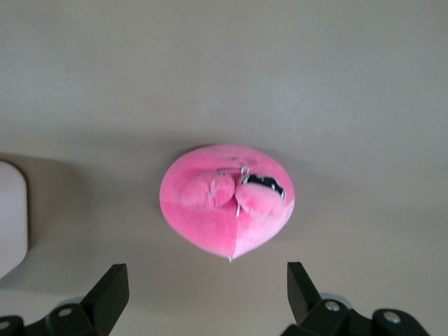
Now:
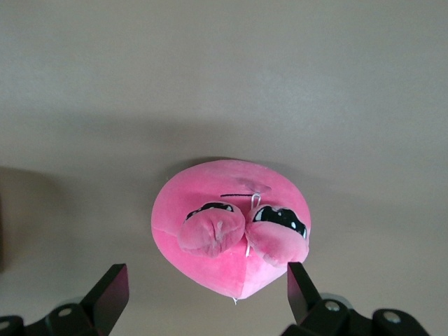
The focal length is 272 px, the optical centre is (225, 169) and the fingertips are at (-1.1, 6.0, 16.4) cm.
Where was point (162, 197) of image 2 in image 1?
[169, 174]
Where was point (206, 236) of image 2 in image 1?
[203, 192]
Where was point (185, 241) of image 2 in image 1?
[186, 197]
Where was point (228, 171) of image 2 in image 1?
[223, 151]
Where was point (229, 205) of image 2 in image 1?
[222, 172]
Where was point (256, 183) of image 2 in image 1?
[245, 159]
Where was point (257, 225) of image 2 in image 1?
[244, 186]
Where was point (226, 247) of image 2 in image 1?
[219, 202]
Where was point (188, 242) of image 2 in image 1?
[189, 198]
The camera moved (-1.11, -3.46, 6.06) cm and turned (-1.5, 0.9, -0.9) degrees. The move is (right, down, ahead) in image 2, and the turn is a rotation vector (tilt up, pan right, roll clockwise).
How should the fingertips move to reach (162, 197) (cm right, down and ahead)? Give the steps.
In image 1: (169, 174)
Lens distortion: small
Corrected for the turn = (169, 174) rotated by (1.5, -0.9, 0.9) degrees = (165, 166)
Parallax in y = 166 - 197 = -31 px
Pixels from centre = 166 - 169 = -3 px
Depth = (focal length × move down - pixels from centre × move ahead) / parallax = (272 × (-3.46) - (-3) × 6.06) / (-31) = (-941.12 - (-18.18)) / (-31) = -922.94 / (-31) = 29.8 cm
Right of the camera = (x - centre x) × depth / focal length = (162 - 225) × 29.8 / 272 = -6.9 cm
Down from the camera = (y - centre y) × depth / focal length = (197 - 169) × 29.8 / 272 = 3.1 cm
Offset = (right, down, depth) - fingertips = (-6.9, 3.1, 29.8) - (-1.1, 6.0, 16.4) = (-5.8, -2.9, 13.4) cm
Between the fingers? no
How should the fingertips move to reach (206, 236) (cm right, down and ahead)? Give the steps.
In image 1: (203, 192)
Lens distortion: small
Corrected for the turn = (203, 192) rotated by (1.5, -0.9, 0.9) degrees = (198, 184)
Parallax in y = 184 - 236 = -52 px
Pixels from centre = 184 - 169 = 15 px
Depth = (focal length × move down - pixels from centre × move ahead) / parallax = (272 × (-3.46) - 15 × 6.06) / (-52) = (-941.12 - 90.9) / (-52) = -1032.02 / (-52) = 19.8 cm
Right of the camera = (x - centre x) × depth / focal length = (206 - 225) × 19.8 / 272 = -1.4 cm
Down from the camera = (y - centre y) × depth / focal length = (236 - 169) × 19.8 / 272 = 4.9 cm
Offset = (right, down, depth) - fingertips = (-1.4, 4.9, 19.8) - (-1.1, 6.0, 16.4) = (-0.3, -1.1, 3.4) cm
Between the fingers? no
